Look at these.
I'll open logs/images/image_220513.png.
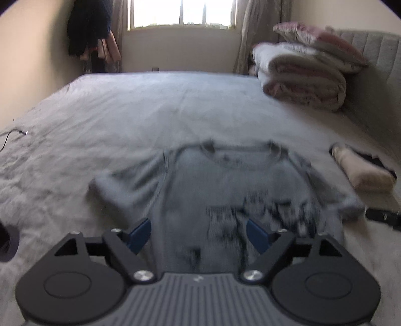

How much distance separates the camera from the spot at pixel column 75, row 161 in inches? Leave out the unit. 14.9
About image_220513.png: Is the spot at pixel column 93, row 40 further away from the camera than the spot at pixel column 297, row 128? Yes.
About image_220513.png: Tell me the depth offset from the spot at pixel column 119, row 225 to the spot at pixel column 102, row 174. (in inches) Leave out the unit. 3.5
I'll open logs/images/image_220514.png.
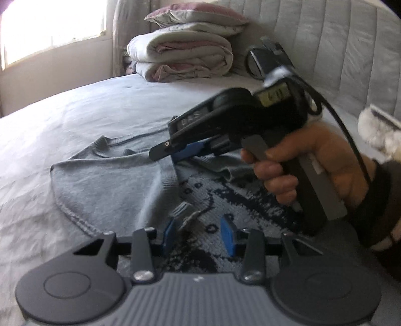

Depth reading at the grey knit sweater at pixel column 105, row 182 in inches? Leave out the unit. 8.3
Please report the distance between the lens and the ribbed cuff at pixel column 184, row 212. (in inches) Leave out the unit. 7.0
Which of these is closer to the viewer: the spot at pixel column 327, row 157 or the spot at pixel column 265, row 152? spot at pixel column 327, row 157
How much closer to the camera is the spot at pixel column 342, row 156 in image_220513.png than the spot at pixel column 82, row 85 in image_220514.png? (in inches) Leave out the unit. 48.6
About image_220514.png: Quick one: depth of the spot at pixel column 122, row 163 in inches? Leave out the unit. 9.8
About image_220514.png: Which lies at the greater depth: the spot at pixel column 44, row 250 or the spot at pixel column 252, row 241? spot at pixel column 44, row 250
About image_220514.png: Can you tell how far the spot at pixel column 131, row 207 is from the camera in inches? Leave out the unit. 7.3
